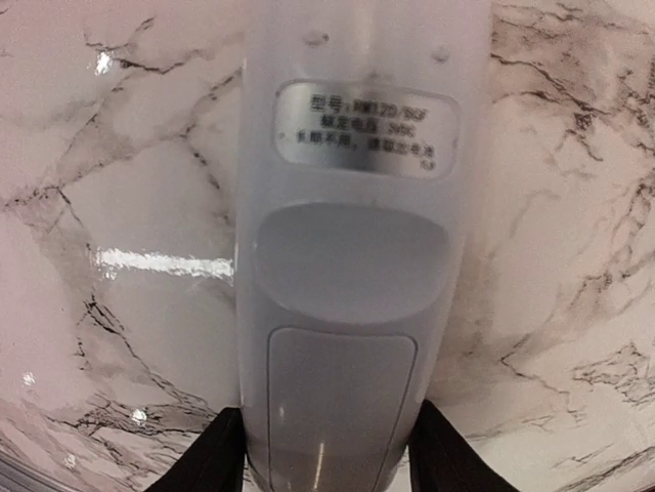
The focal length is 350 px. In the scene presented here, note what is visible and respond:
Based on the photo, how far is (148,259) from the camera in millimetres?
81

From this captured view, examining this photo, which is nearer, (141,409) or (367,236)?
(367,236)

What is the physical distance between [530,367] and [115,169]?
0.410ft

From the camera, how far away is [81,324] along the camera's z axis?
0.089 m

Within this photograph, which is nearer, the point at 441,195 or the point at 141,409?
the point at 441,195

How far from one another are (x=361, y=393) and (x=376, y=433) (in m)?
0.014

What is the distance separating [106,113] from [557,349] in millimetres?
137

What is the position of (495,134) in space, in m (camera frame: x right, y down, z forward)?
(0.038, -0.024, 0.068)

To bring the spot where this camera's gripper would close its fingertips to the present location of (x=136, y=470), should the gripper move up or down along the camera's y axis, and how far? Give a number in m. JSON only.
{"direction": "down", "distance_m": 0.045}

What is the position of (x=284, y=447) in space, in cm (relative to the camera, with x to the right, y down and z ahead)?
(-0.8, 4.7, 7.3)

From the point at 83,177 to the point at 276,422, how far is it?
0.247 feet

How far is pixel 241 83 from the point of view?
0.219 ft

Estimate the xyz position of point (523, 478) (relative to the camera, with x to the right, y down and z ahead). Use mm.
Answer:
(86, 99, 109)

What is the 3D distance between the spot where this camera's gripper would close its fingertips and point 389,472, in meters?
0.024

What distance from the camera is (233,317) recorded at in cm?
8.5

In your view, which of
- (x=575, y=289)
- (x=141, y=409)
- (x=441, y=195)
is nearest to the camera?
(x=441, y=195)

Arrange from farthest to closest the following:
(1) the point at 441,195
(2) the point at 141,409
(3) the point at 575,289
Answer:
(2) the point at 141,409, (3) the point at 575,289, (1) the point at 441,195

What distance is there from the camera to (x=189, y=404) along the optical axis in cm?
9.6

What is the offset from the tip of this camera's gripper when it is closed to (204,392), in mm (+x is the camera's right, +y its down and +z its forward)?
(-36, -7, 0)

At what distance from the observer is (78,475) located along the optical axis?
124 millimetres

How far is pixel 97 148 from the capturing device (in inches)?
2.82

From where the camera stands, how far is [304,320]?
0.204 feet

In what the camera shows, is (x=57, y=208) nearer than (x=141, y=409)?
Yes

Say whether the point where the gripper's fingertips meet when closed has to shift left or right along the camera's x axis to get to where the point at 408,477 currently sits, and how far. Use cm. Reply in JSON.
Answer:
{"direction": "right", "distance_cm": 3.0}

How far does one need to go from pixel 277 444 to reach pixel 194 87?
82mm

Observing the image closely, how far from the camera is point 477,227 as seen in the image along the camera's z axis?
0.075 meters

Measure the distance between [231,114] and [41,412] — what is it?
0.149 meters
